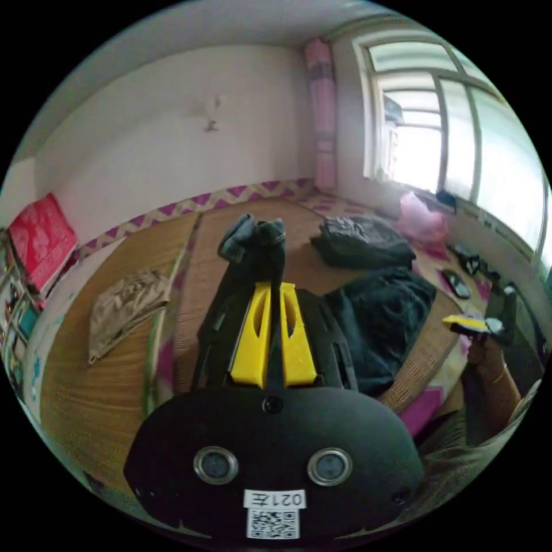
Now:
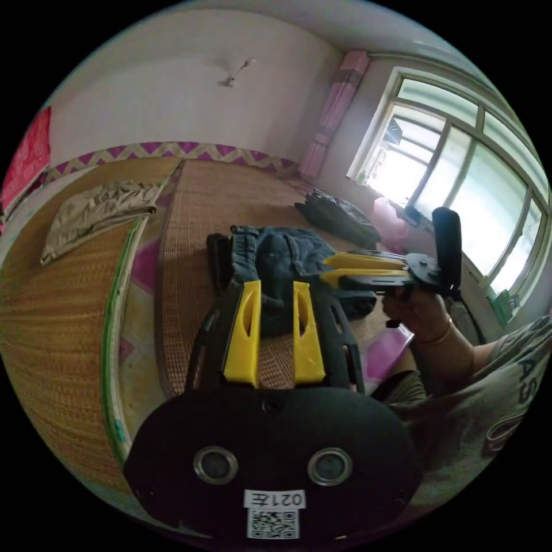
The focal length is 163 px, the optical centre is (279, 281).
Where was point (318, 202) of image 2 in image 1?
[330, 238]
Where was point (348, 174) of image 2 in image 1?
[365, 174]
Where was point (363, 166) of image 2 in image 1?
[377, 158]
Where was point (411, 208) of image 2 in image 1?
[443, 191]
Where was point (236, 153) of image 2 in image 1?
[249, 190]
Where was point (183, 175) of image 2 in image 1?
[199, 238]
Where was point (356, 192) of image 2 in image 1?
[381, 192]
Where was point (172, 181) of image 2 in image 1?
[189, 249]
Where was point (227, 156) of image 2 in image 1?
[241, 195]
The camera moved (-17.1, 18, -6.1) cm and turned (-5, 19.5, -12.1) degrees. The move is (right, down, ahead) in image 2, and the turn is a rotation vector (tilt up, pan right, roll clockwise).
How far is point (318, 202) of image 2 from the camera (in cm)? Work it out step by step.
Match in image 1: (330, 238)
Lens distortion: too large to triangulate
Depth by eye ≈ 78.6 cm
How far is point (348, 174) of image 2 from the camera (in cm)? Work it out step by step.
Match in image 1: (365, 174)
Lens distortion: too large to triangulate
Depth by eye ≈ 159.6 cm
